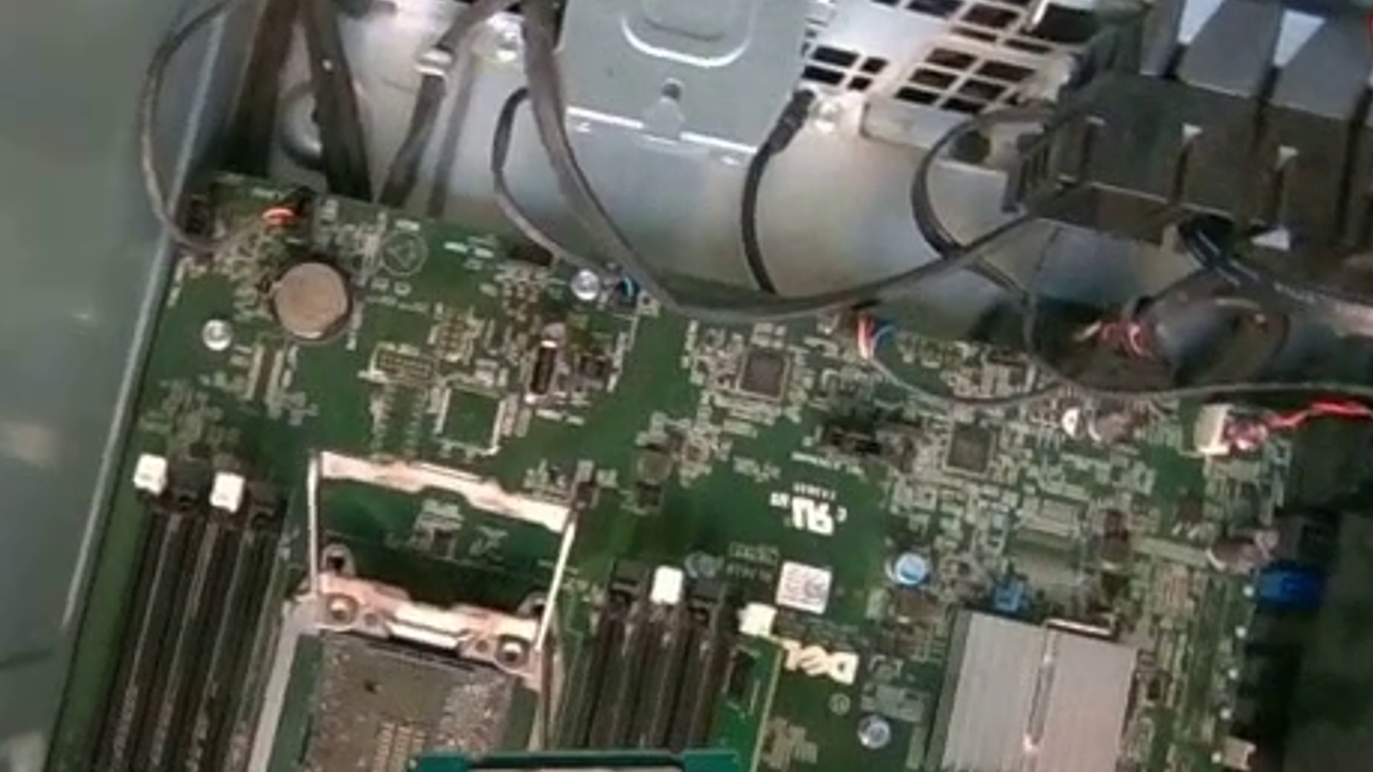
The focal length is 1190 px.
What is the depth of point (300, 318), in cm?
31.7
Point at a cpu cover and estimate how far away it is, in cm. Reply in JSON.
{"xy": [447, 483], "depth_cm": 31.7}
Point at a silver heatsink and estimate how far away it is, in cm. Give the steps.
Location: (1036, 701)
Endpoints: (945, 692), (1123, 728)
Span in the image = √((1123 - 945)² + (728 - 692)²) = 182 px
Physical span ≈ 4.7 cm
Distance from the camera = focal length × physical span / span in the image = 1190 × 4.7 / 182 = 30.7 cm
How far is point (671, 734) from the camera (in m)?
0.31
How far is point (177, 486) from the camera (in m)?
0.30
